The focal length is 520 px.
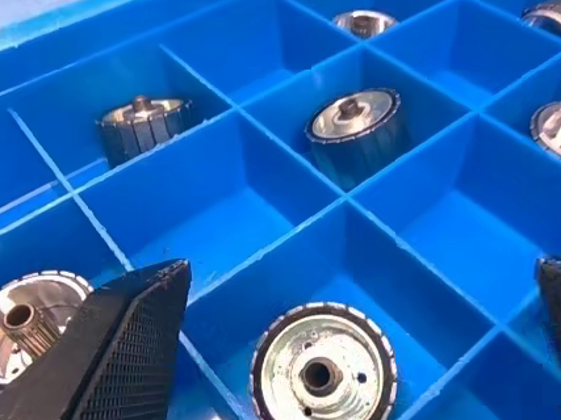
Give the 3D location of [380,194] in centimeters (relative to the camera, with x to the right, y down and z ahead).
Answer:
(3.1, -0.5, 15.9)

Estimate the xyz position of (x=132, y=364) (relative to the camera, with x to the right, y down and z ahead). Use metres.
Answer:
(-0.021, 0.022, 0.074)

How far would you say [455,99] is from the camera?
171 mm

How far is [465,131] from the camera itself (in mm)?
168

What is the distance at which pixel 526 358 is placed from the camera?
112 millimetres

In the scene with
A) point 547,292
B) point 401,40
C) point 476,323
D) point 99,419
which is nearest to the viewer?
point 99,419

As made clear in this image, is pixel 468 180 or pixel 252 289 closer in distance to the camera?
pixel 252 289

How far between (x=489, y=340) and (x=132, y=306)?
0.08 metres

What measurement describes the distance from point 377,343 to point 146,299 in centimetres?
7.5

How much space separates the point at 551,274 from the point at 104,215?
0.13m

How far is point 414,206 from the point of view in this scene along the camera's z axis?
0.18 meters

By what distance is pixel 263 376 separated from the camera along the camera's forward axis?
13.7cm

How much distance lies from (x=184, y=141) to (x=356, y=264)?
6.8 cm

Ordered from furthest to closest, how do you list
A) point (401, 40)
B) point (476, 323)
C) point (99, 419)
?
1. point (401, 40)
2. point (476, 323)
3. point (99, 419)

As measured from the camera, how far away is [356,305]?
16.4 centimetres

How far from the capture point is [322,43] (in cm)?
20.9

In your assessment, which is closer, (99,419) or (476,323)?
(99,419)

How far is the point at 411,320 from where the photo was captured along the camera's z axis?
0.15 meters

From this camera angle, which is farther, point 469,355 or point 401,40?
point 401,40

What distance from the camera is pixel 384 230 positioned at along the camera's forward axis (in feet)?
0.46

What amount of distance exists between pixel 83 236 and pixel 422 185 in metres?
0.11

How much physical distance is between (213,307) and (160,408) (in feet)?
0.17

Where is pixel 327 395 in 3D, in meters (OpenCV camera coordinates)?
(0.012, 0.047, 0.130)
